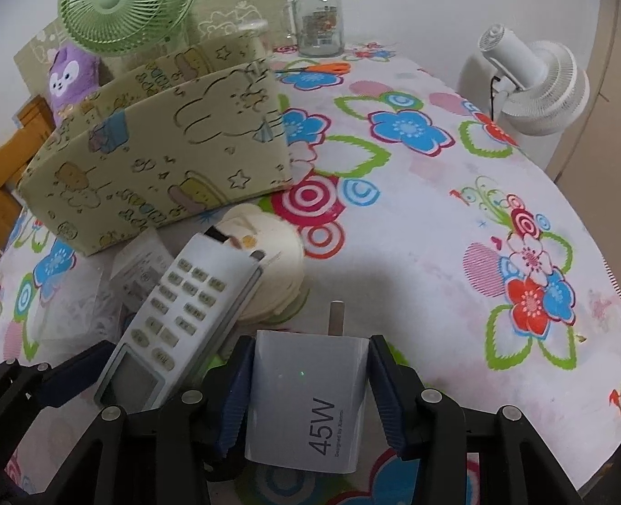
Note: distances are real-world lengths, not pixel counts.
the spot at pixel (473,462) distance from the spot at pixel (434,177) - 20 cm.
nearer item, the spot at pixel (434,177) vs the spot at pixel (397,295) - The spot at pixel (397,295).
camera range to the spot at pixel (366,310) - 15 cm.
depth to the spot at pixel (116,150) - 13 cm.
